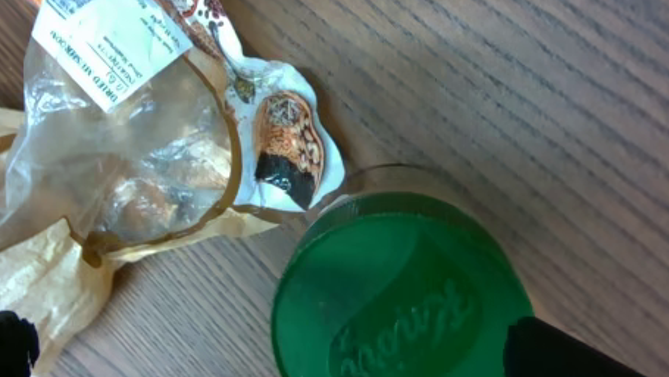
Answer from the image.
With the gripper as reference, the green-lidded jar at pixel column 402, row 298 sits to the right.
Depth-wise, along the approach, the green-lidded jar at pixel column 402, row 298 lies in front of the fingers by 2.1 cm.
